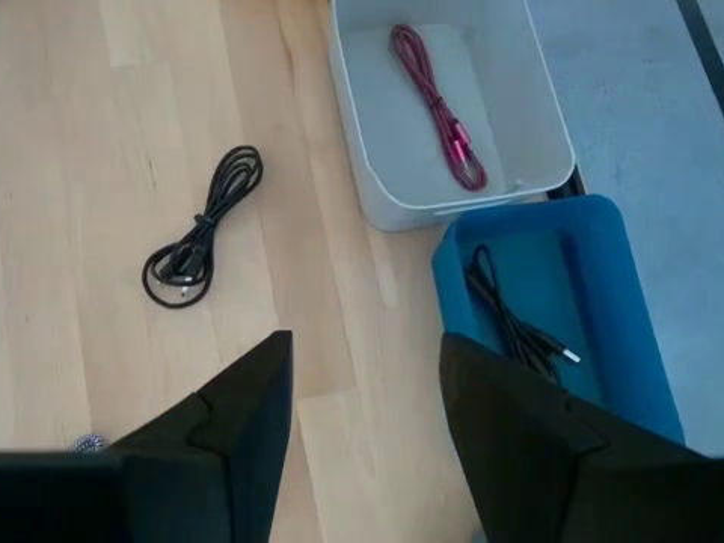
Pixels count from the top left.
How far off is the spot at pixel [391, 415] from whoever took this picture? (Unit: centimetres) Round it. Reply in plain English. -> About 36 cm.
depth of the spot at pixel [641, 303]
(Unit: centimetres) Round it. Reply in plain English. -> The depth is 35 cm.
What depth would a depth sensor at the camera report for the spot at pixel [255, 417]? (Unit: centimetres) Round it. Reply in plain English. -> 7 cm or so.
